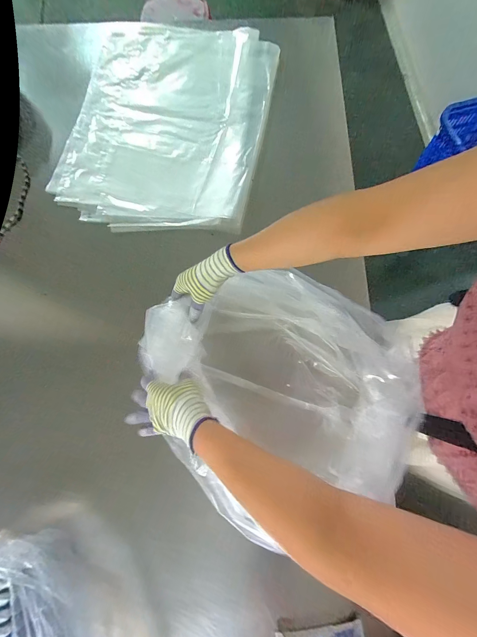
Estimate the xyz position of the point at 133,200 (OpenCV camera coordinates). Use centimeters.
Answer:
(-24.2, -27.0, 63.3)

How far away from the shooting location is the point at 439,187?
0.252 m

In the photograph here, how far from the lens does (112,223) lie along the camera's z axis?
62.5 cm

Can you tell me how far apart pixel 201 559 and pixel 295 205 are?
42.00 inches

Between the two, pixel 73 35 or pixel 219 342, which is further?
pixel 73 35

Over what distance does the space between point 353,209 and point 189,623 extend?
689 mm

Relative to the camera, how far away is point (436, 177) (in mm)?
255

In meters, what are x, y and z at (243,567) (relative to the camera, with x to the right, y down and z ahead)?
(0.009, 0.443, 0.491)

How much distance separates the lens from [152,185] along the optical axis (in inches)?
25.09

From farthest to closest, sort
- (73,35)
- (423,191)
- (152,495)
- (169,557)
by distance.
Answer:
(73,35) → (152,495) → (169,557) → (423,191)

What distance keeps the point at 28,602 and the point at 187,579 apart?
0.233 metres

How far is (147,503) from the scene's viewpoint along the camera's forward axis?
1.722ft

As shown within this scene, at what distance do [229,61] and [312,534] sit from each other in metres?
0.956

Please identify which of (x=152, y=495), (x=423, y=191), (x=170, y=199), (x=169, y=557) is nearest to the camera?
(x=423, y=191)

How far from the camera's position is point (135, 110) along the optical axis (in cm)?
68.4

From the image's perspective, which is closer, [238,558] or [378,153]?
[238,558]

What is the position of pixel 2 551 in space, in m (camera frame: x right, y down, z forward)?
(-0.355, 0.350, 0.414)

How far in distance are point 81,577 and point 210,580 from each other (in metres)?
0.214

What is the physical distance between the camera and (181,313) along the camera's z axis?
0.502 meters

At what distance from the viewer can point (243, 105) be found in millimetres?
669

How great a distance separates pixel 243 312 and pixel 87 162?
0.519 m

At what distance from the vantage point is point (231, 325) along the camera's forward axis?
1.869ft

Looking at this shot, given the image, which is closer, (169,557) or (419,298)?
(169,557)
